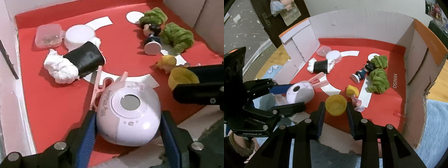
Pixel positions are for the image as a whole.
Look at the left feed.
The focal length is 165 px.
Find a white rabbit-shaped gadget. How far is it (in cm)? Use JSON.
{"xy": [131, 117], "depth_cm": 10.2}
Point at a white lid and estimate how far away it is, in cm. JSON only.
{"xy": [80, 37], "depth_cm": 18.8}
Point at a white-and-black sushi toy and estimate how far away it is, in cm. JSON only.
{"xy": [74, 64], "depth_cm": 15.6}
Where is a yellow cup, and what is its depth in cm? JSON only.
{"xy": [178, 76], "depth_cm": 15.7}
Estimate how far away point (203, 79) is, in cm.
16.1
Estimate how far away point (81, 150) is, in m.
0.08
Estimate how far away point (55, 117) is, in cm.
13.6
